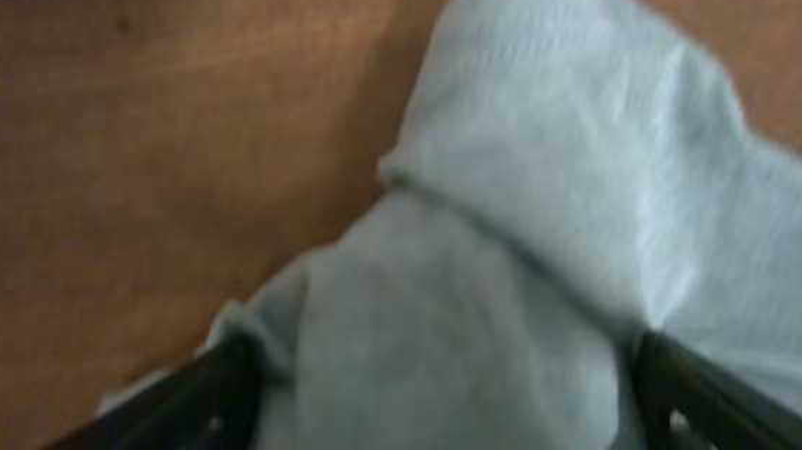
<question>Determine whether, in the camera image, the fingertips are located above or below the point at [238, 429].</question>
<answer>The fingertips appear above the point at [238, 429] in the camera image.</answer>
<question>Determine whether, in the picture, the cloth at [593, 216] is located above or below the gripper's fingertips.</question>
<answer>In the picture, the cloth at [593, 216] is above the gripper's fingertips.</answer>
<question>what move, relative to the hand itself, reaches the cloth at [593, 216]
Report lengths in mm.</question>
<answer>I'd say 31 mm to the right, 25 mm up and 14 mm forward.</answer>
